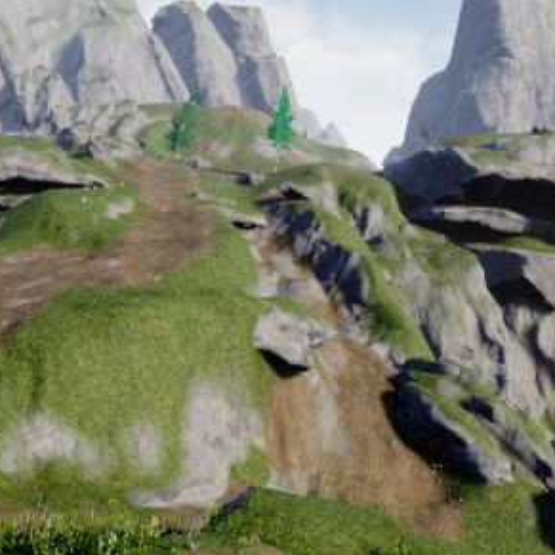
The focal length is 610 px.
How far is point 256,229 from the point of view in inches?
2194

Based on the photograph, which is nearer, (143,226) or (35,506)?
(35,506)

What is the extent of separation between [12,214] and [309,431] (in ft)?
86.9

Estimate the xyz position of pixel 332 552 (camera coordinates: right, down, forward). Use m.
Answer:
(1.36, 7.12, 17.81)

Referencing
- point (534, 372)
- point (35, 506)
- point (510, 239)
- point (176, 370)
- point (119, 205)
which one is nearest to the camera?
point (35, 506)

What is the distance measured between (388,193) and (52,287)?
4427 centimetres

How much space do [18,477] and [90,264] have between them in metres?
15.0

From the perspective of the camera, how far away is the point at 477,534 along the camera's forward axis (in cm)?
2931

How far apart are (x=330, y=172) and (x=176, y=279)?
1480 inches

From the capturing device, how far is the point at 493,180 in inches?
2495

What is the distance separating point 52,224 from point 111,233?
4205 mm

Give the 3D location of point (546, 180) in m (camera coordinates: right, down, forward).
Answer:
(27.03, -10.28, 63.45)

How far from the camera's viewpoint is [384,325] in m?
41.3

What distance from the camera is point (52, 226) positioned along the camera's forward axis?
40.6 metres

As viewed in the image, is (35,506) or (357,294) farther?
(357,294)

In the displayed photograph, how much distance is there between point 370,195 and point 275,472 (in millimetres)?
41496

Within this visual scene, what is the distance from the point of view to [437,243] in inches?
2464

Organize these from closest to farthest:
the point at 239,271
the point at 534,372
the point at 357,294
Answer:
the point at 239,271, the point at 357,294, the point at 534,372

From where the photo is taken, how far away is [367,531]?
765 inches

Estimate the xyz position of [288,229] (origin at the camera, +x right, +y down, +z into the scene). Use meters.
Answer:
(0.84, -4.51, 54.54)

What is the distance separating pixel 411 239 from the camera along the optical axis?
2448 inches

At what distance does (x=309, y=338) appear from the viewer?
106 ft

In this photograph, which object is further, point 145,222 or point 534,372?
point 534,372
